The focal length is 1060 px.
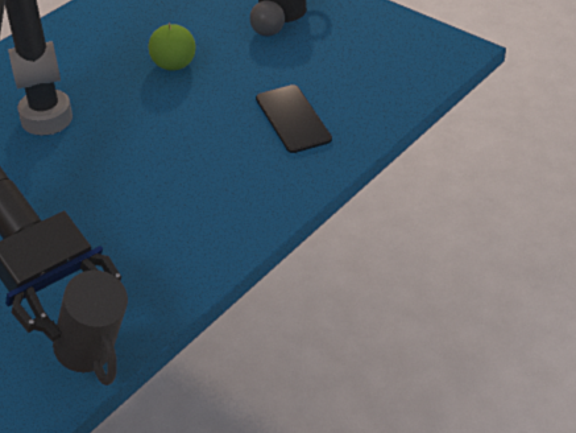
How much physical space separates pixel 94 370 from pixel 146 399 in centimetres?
83.0

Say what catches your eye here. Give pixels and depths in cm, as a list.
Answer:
- ball [266, 19]: 167.1 cm
- mug [91, 324]: 110.7 cm
- phone [293, 119]: 154.4 cm

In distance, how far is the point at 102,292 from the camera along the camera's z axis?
113.0 cm

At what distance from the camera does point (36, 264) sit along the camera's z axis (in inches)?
45.91

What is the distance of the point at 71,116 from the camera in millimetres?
1563

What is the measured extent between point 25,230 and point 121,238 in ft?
0.713

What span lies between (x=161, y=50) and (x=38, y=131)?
0.730 ft

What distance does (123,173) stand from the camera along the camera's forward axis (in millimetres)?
1480

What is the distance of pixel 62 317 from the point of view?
3.708 ft

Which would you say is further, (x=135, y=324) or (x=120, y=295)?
(x=135, y=324)

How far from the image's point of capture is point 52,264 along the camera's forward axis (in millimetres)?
1171

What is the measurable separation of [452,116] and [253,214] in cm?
125.9

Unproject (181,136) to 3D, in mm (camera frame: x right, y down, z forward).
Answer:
(-155, -115, 1535)

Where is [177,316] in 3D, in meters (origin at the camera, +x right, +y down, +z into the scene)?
(-0.134, 0.120, 1.291)

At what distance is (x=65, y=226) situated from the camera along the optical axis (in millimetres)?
1202

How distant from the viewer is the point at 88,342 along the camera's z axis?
113.6 cm
